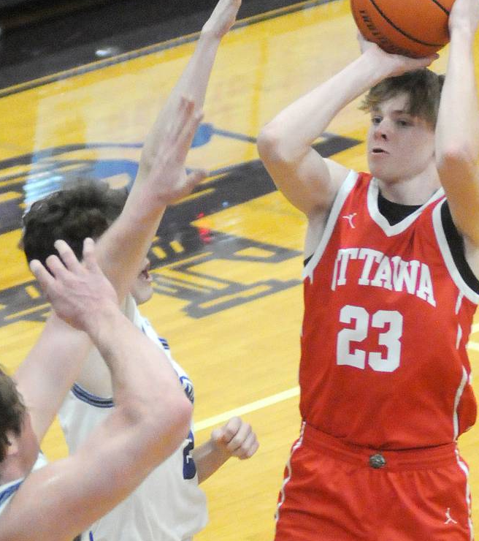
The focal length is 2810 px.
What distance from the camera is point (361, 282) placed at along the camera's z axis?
7.68 meters

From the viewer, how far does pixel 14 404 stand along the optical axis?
5.33 meters

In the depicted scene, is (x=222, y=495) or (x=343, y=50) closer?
(x=222, y=495)

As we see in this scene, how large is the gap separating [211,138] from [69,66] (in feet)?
13.6

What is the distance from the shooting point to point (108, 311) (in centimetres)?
525

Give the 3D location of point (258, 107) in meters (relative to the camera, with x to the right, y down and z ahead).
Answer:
(0.14, -1.22, 20.95)

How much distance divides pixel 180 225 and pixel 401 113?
9682mm

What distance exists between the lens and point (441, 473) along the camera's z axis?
7634 millimetres

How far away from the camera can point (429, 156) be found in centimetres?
791

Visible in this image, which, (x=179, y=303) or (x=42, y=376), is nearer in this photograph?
(x=42, y=376)

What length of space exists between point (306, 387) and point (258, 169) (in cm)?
1115

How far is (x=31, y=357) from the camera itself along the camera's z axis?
6.35 m

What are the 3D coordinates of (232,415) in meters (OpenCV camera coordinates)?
(-0.03, 0.66, 12.78)

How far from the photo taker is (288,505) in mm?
7828

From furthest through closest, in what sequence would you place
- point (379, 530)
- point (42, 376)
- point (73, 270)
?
point (379, 530), point (42, 376), point (73, 270)

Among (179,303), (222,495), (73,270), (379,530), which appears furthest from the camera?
(179,303)

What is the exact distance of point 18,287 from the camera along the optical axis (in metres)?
16.1

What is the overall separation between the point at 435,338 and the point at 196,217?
33.5ft

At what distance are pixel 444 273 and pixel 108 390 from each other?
0.96 m

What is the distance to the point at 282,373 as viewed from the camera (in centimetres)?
1366

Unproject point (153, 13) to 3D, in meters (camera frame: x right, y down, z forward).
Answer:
(-0.82, -2.45, 26.77)

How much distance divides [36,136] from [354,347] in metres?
13.3

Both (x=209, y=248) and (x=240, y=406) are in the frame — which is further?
(x=209, y=248)
